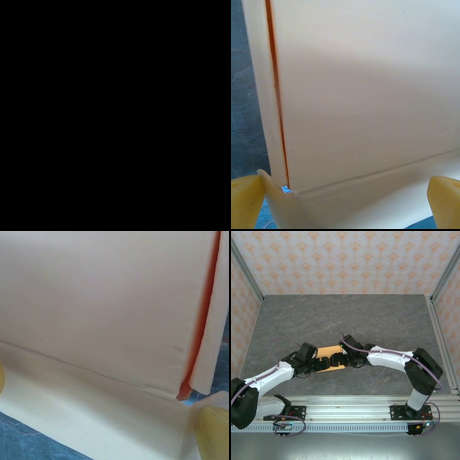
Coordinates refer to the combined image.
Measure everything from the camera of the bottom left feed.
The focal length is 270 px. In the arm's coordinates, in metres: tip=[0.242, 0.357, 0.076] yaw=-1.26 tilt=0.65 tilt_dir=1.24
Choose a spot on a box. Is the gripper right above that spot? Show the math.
Box: at (87, 267)
Going straight down, the gripper lands at: (110, 404)
Error right in the image ≈ -0.011 m
Error up in the image ≈ 0.055 m
Image right, in the arm's axes = (cos(yaw), sin(yaw)) = (cos(-1.26), sin(-1.26)) = (0.306, -0.952)
Image up, in the arm's axes = (-sin(yaw), cos(yaw)) = (0.952, 0.306)
Move = error right × image right + error up × image up = -0.011 × (0.306, -0.952) + 0.055 × (0.952, 0.306) = (0.049, 0.027) m
New position = tip + move = (0.242, 0.357) + (0.049, 0.027) = (0.291, 0.384) m
Length of the move = √(0.049² + 0.027²) = 0.056 m
Lined up (within 0.02 m)? 0.056 ≥ 0.02, so no
